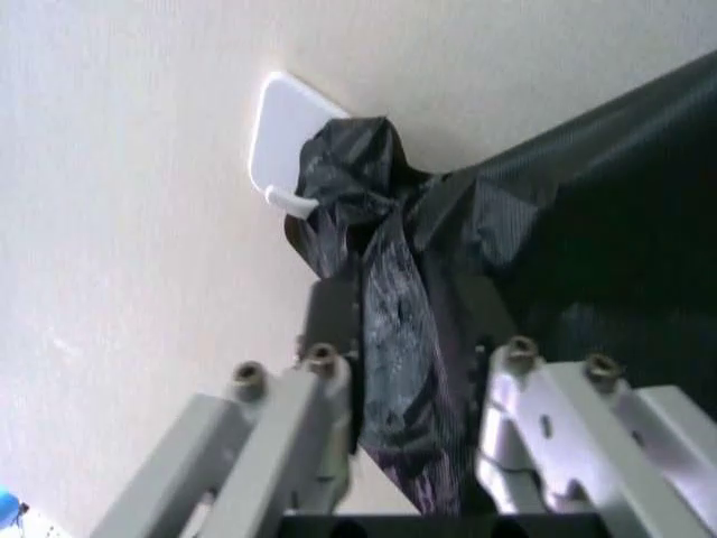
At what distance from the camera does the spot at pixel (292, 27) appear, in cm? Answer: Roughly 16.5 cm from the viewpoint.
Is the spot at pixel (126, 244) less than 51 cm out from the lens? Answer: Yes
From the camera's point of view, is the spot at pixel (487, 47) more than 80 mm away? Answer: Yes
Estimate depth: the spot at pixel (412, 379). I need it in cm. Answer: Roughly 12.5 cm from the viewpoint.
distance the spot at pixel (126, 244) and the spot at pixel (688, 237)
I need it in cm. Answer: Looks like 30.7 cm.
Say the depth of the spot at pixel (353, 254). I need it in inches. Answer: The depth is 5.6 in.
